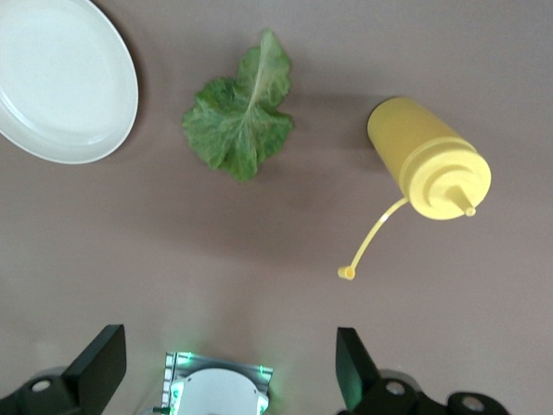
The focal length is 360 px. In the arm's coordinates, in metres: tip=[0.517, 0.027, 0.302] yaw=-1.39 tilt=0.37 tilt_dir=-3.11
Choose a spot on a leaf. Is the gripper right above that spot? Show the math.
Leaf: at (234, 125)
Where the gripper would land: (261, 137)
Gap right in the picture ~ -0.031 m
Gap up in the picture ~ 0.019 m
Picture right, in the arm's axes = (cos(yaw), sin(yaw)) = (cos(-1.39), sin(-1.39)) = (0.180, -0.984)
Picture up, in the arm's axes = (-sin(yaw), cos(yaw)) = (0.984, 0.180)
Move = gap right * picture right + gap up * picture up = -0.031 * (0.180, -0.984) + 0.019 * (0.984, 0.180) = (0.013, 0.034) m
Target = tip + move = (0.517, 0.027) + (0.013, 0.034) = (0.530, 0.061) m
Length of the move = sqrt(0.013**2 + 0.034**2) = 0.036 m
Lined up (within 0.02 m)? 0.036 >= 0.02, so no
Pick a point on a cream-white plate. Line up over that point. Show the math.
Cream-white plate: at (46, 67)
Where the gripper would land: (261, 137)
Gap right in the picture ~ -0.245 m
Gap up in the picture ~ 0.082 m
Picture right, in the arm's axes = (cos(yaw), sin(yaw)) = (cos(-1.39), sin(-1.39)) = (0.180, -0.984)
Picture up, in the arm's axes = (-sin(yaw), cos(yaw)) = (0.984, 0.180)
Move = gap right * picture right + gap up * picture up = -0.245 * (0.180, -0.984) + 0.082 * (0.984, 0.180) = (0.037, 0.256) m
Target = tip + move = (0.517, 0.027) + (0.037, 0.256) = (0.554, 0.283) m
Length of the move = sqrt(0.037**2 + 0.256**2) = 0.259 m
Lined up to begin with (within 0.02 m)? 0.259 >= 0.02, so no
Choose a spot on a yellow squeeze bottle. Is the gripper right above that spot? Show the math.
Yellow squeeze bottle: at (443, 176)
Where the gripper would land: (261, 137)
Gap right in the picture ~ 0.143 m
Gap up in the picture ~ 0.023 m (as if seen from straight overhead; perspective puts the point's pixel below the landing spot)
Picture right, in the arm's axes = (cos(yaw), sin(yaw)) = (cos(-1.39), sin(-1.39)) = (0.180, -0.984)
Picture up, in the arm's axes = (-sin(yaw), cos(yaw)) = (0.984, 0.180)
Move = gap right * picture right + gap up * picture up = 0.143 * (0.180, -0.984) + 0.023 * (0.984, 0.180) = (0.048, -0.137) m
Target = tip + move = (0.517, 0.027) + (0.048, -0.137) = (0.565, -0.110) m
Length of the move = sqrt(0.048**2 + (-0.137)**2) = 0.145 m
Lined up (within 0.02 m)? 0.145 >= 0.02, so no
